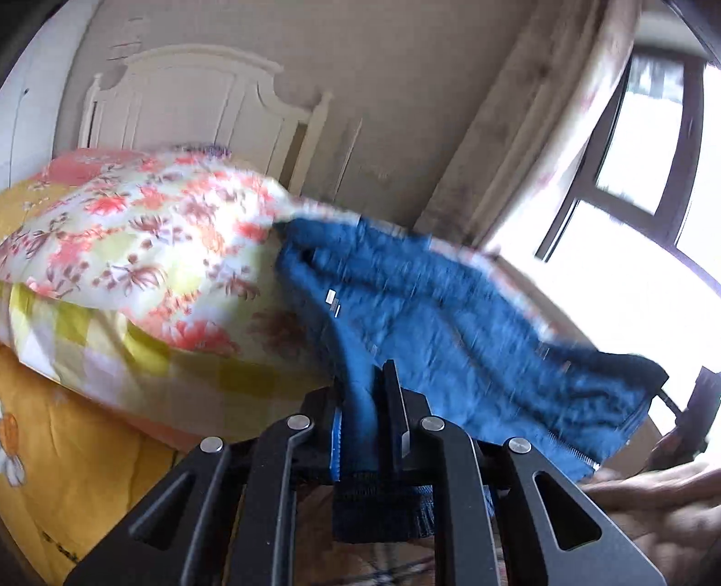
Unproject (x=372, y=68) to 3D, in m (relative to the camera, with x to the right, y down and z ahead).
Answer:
(0.056, -1.116, 1.083)

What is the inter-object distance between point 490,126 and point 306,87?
0.89m

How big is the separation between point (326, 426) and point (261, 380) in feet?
0.61

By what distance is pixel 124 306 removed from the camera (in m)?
0.19

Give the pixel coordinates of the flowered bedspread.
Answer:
(134, 252)

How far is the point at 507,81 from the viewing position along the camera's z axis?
3.166 ft

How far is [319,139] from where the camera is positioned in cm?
123.6

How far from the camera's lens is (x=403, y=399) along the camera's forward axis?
3.56 inches

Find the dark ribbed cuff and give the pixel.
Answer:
[380,508]

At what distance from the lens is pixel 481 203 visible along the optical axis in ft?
3.45

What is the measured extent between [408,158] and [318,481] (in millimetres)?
1529

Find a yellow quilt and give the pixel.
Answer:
(65, 454)

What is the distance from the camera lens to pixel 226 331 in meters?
0.26

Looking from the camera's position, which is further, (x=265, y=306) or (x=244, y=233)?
(x=244, y=233)

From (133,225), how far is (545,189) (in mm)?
1098

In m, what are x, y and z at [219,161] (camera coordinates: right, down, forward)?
(-0.349, -0.328, 0.585)

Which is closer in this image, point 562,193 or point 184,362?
point 184,362

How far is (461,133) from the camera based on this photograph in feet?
4.27

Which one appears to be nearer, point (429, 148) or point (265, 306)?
point (265, 306)

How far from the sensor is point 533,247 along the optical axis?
1178 mm
